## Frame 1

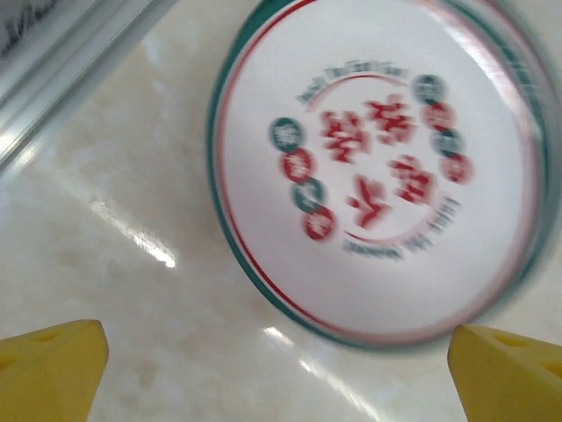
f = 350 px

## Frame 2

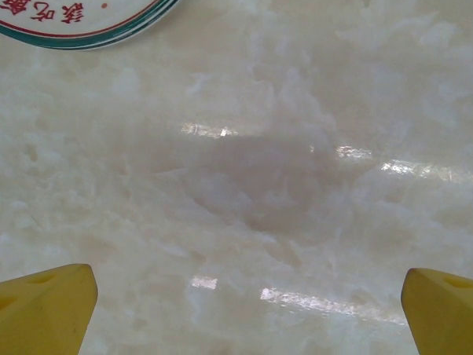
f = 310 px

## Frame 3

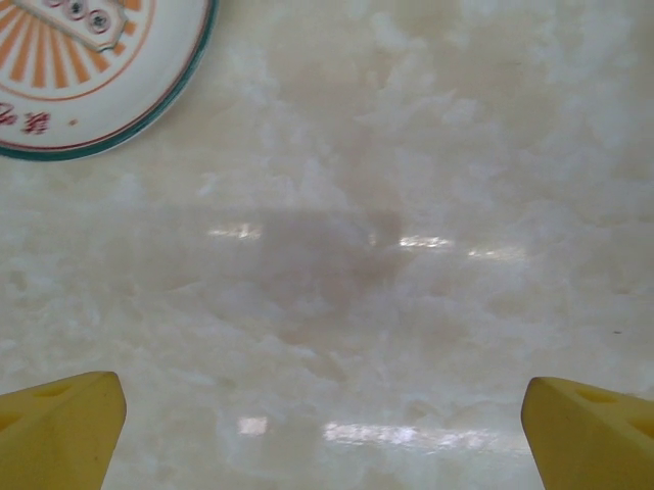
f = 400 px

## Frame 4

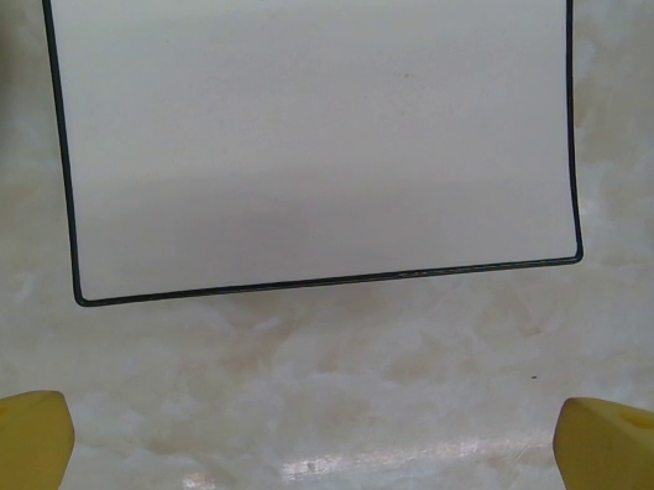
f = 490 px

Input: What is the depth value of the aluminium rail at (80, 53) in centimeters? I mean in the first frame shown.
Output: It's roughly 17.7 centimeters from the lens.
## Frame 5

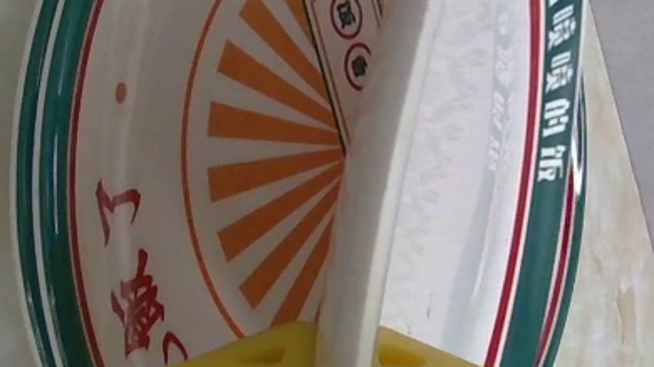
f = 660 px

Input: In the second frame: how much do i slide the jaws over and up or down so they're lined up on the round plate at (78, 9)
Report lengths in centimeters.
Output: 10.7 centimeters left and 7.8 centimeters up.
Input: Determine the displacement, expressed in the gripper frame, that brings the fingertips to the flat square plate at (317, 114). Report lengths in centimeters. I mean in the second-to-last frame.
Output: You'd move 0.2 centimeters right, 3.0 centimeters up and 13.8 centimeters forward.
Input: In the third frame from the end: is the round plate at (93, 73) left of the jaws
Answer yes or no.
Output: yes
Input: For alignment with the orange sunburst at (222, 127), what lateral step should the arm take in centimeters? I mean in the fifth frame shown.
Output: Around 2.4 centimeters left.
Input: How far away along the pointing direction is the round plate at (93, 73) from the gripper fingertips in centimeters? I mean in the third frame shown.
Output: About 17.8 centimeters.
